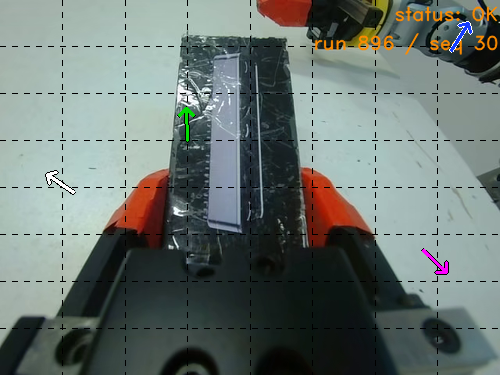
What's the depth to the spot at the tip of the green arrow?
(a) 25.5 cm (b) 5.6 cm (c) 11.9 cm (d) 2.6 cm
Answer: (c)
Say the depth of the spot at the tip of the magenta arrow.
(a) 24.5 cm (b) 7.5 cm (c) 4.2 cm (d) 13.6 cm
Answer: (d)
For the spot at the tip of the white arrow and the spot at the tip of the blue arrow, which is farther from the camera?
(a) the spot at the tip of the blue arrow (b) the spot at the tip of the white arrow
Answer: (a)
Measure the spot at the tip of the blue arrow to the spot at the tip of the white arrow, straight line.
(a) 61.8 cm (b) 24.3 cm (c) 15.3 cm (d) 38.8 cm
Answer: (d)
